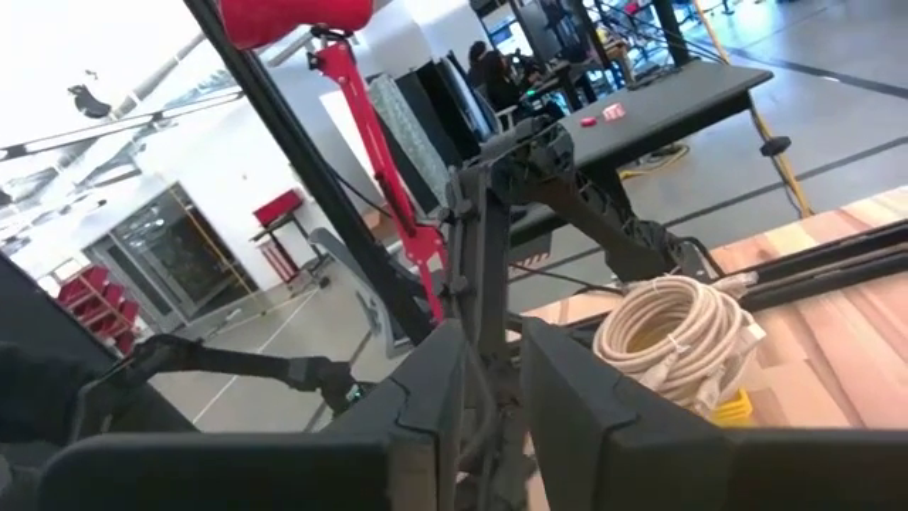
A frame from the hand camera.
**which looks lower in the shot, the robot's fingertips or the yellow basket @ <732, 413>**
The yellow basket @ <732, 413>.

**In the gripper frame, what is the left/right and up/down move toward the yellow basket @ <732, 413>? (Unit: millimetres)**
Right 253 millimetres, then down 228 millimetres.

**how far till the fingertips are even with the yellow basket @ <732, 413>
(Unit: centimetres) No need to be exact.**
25 centimetres.

